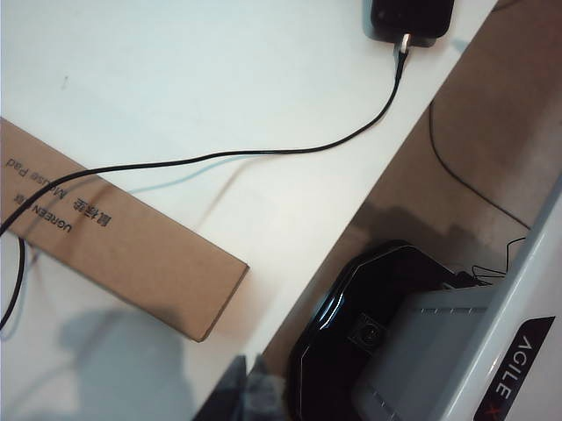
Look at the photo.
Could you estimate how far point (x=148, y=385) is from the camera (cm)? Round it. Answer in JSON. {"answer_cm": 34}
Looking at this photo, what's the depth of point (x=536, y=107) (cm)? Round it. Answer in JSON. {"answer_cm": 124}
Tell me the distance between the camera and point (x=97, y=203). (Unit: cm) Round it. Answer in JSON. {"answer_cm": 30}
Point (x=306, y=243) nearer to the lens than point (x=185, y=268)? Answer in JSON. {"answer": false}
Does the camera see point (x=354, y=304) from a shorter distance than point (x=122, y=199)? Answer in JSON. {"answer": false}
